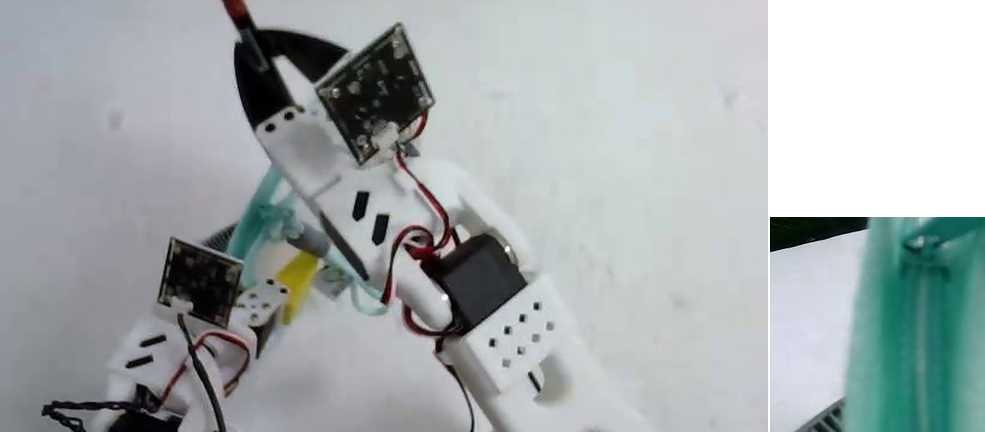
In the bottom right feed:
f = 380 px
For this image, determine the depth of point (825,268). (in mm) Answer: 431
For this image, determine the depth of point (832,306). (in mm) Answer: 381
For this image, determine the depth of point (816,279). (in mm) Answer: 418
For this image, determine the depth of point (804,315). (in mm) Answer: 376
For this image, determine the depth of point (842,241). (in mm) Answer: 469
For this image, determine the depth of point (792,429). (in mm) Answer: 282
